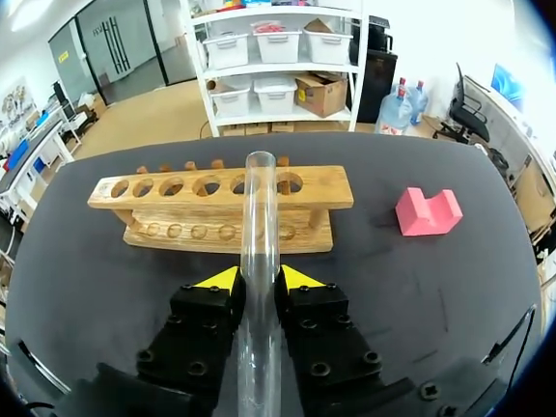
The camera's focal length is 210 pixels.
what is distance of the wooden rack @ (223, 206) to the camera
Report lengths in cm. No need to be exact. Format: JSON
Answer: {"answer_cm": 14}
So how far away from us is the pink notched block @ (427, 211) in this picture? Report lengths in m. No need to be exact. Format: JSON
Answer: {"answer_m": 0.18}
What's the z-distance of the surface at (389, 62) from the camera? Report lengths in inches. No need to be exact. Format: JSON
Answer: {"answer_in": 44}
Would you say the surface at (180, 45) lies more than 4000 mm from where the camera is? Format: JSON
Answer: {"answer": false}
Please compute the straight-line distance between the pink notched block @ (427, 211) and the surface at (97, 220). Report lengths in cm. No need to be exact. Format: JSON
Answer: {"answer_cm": 44}
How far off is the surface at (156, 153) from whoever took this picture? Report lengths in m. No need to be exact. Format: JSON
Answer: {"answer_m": 0.30}
